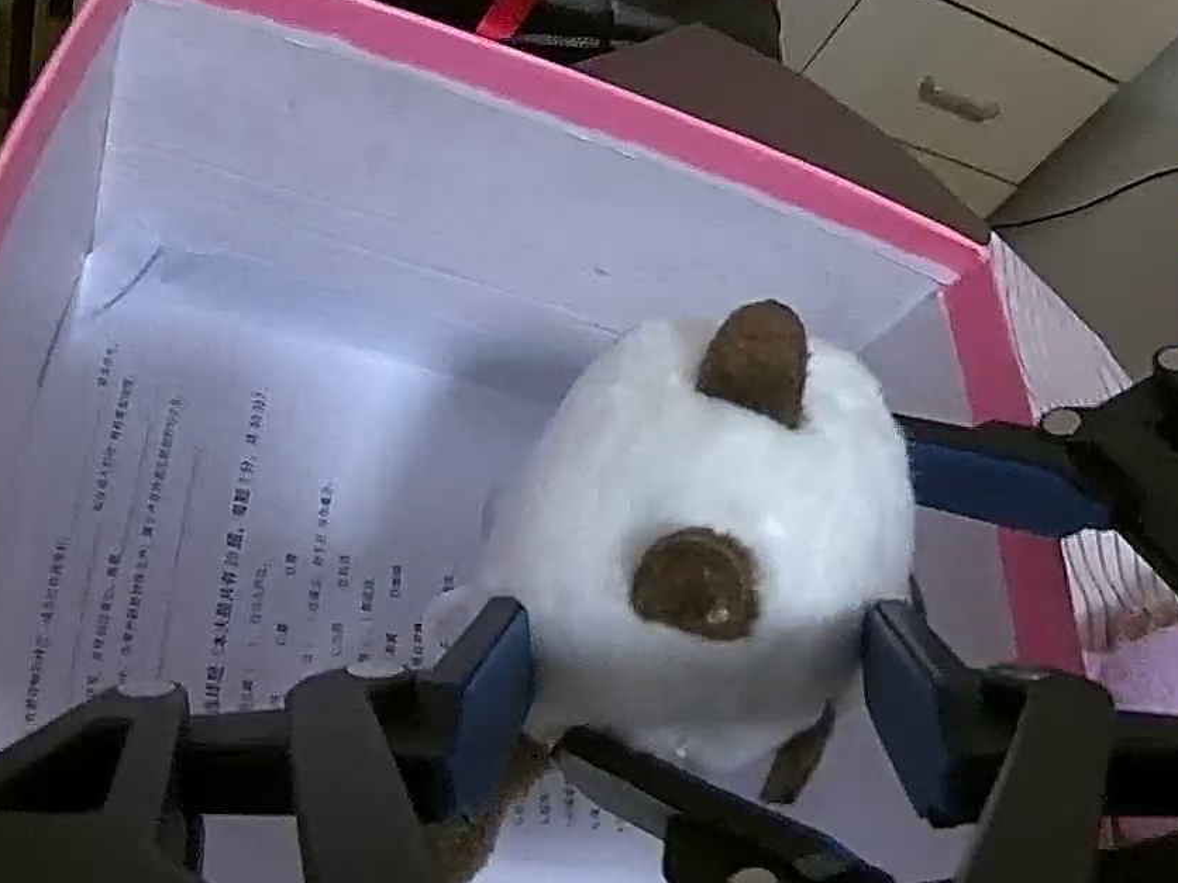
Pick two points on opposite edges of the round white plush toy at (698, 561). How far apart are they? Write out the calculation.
True size ≈ 7.1 cm
Endpoints: (600, 728), (828, 342)
Size in pixels = √((828 - 600)² + (728 - 342)²) = 448 px
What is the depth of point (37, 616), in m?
0.19
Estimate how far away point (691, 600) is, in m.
0.14
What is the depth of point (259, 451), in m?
0.24
